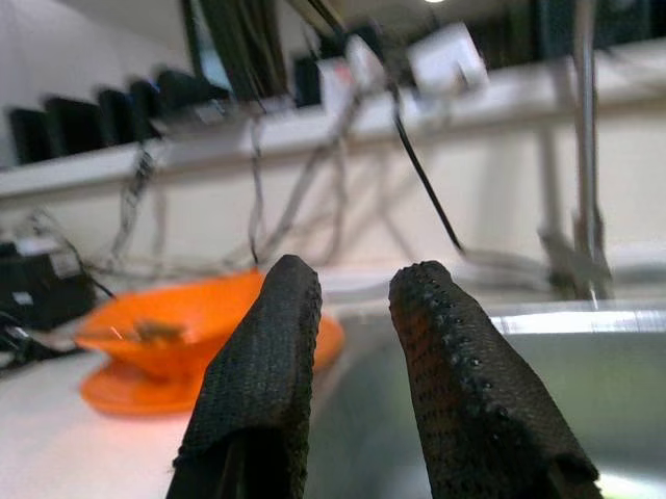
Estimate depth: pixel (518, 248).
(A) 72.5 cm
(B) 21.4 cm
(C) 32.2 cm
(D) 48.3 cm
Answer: (D) 48.3 cm
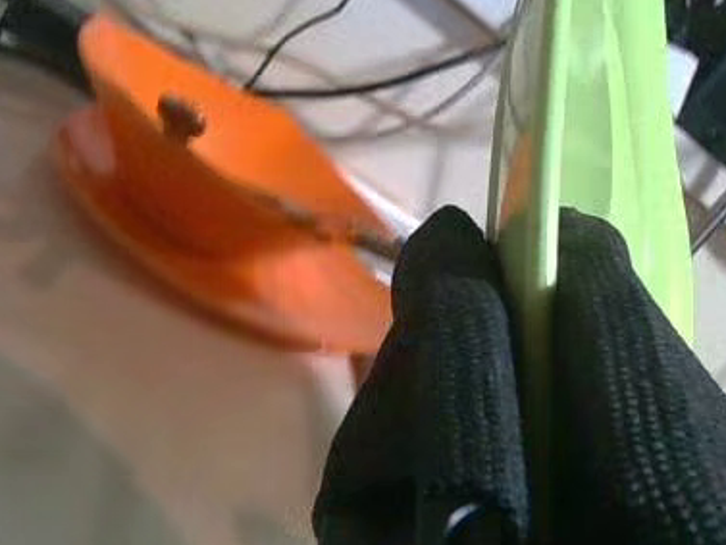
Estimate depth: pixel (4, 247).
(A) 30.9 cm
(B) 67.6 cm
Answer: (A) 30.9 cm
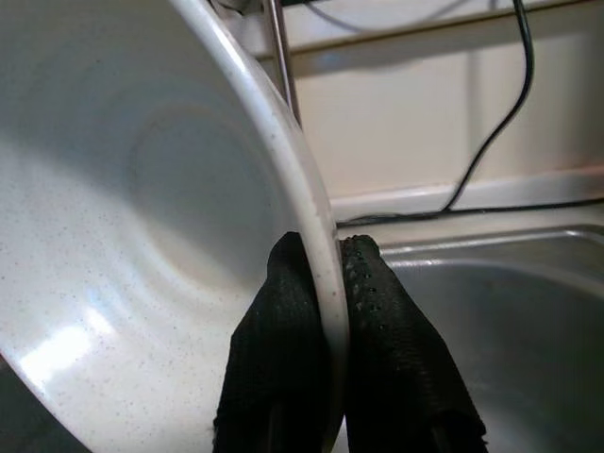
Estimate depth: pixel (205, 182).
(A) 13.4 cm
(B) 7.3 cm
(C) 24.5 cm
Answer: (A) 13.4 cm
